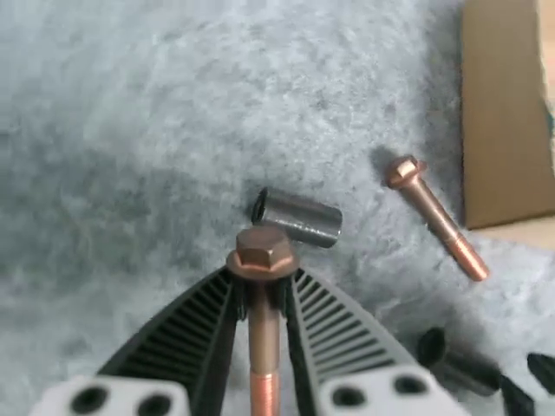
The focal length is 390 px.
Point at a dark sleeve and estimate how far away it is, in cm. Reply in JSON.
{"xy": [299, 217], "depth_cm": 15.9}
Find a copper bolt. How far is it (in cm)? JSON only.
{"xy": [263, 260], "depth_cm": 10.6}
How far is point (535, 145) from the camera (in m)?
0.171
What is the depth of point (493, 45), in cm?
20.8
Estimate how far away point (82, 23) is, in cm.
16.0
